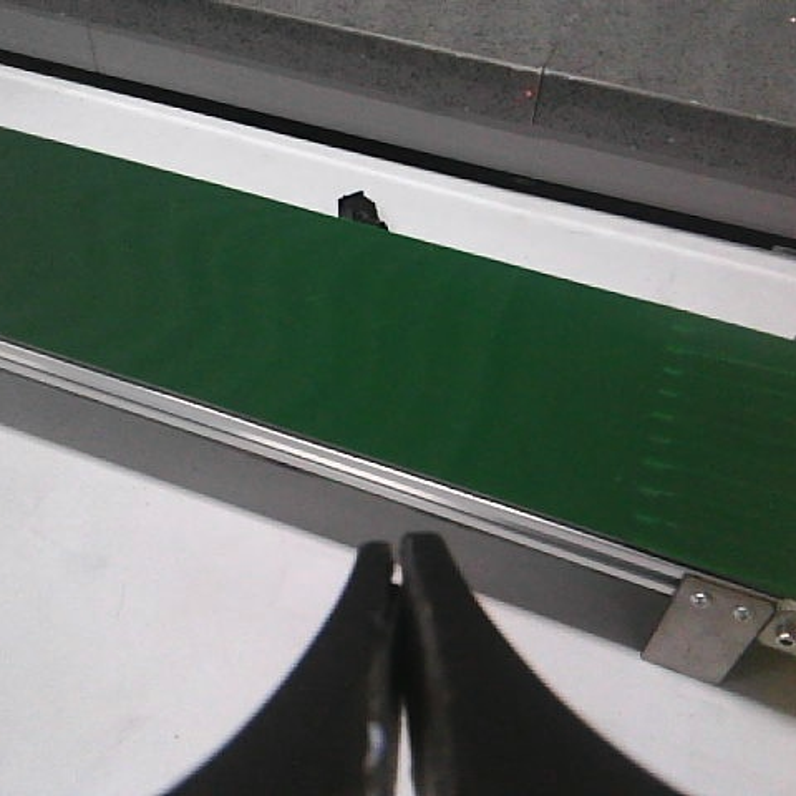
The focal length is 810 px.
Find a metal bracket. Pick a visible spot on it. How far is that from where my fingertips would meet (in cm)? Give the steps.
Where the fingertips would meet: pixel (414, 603), depth ≈ 11.7 cm
Metal bracket: pixel (713, 621), depth ≈ 31.8 cm
Forward = object depth − fingertip depth = 31.8 − 11.7 = 20.1 cm
Right of the fingertips ≈ 12.1 cm
Down from the fingertips ≈ 6.2 cm
Straight-line distance = √(forward² + right² + down²) = √(20.1² + 12.1² + 6.2²) = 24.3 cm
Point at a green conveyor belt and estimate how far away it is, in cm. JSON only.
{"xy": [760, 460], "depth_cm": 34.6}
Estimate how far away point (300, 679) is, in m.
0.078
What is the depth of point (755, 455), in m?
0.348
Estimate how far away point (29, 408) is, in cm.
42.2
